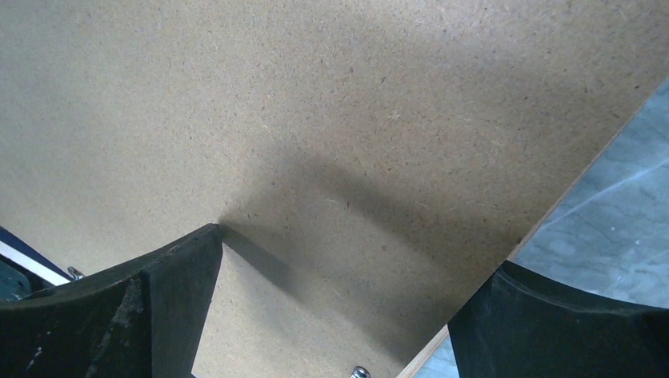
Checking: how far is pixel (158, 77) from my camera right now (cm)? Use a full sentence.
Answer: The distance from the camera to pixel (158, 77) is 13.7 cm.
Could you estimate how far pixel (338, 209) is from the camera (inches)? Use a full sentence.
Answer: Pixel (338, 209) lies at roughly 4.7 in from the camera.
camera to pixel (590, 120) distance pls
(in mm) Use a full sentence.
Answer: The estimated depth of pixel (590, 120) from the camera is 77 mm.
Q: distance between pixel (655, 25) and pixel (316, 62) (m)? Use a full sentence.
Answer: The segment joining pixel (655, 25) and pixel (316, 62) has a length of 0.079 m.
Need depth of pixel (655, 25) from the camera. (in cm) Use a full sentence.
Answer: The camera sees pixel (655, 25) at a depth of 6.7 cm.
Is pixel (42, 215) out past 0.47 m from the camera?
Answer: no
